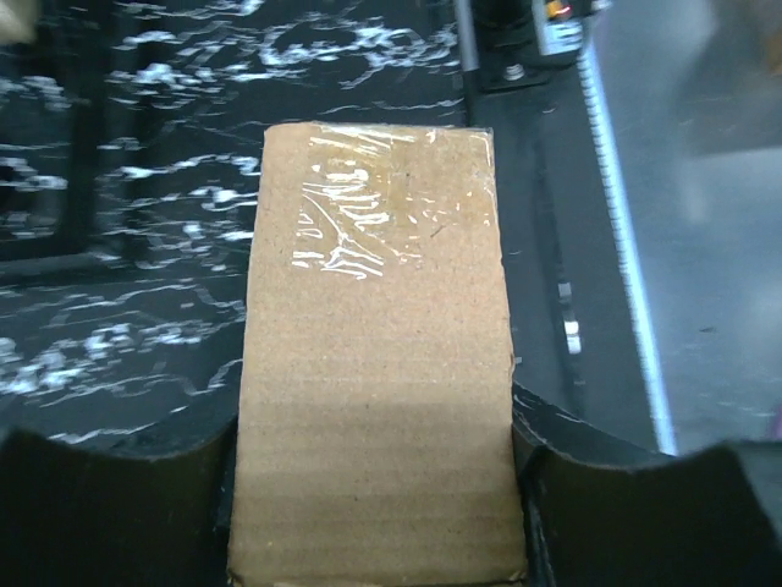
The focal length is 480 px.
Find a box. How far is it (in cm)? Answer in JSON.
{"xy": [375, 476], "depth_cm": 8.1}
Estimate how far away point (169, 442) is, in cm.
7.3
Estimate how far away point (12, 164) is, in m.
0.55
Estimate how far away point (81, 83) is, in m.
0.56
